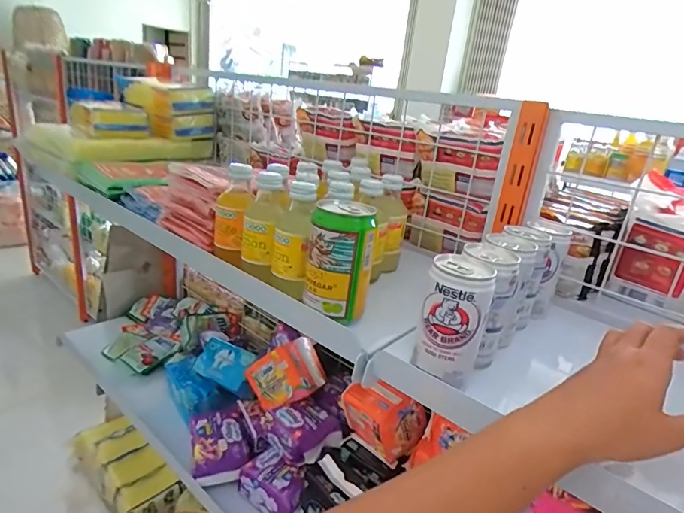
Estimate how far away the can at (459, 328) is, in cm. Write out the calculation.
Edges: (468, 257), (436, 377)
Physical span ~ 10.1 cm
Span in the image = sqrt((468 - 436)**2 + (377 - 257)**2) = 124 px
Focal length ~ 440 px
Depth = focal length * physical span / span in the image = 440 * 10.1 / 124 = 35.8 cm
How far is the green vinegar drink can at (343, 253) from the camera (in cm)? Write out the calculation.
Edges: (347, 200), (335, 320)
Physical span ~ 12.0 cm
Span in the image = sqrt((347 - 335)**2 + (320 - 200)**2) = 121 px
Depth = focal length * physical span / span in the image = 440 * 12.0 / 121 = 43.6 cm
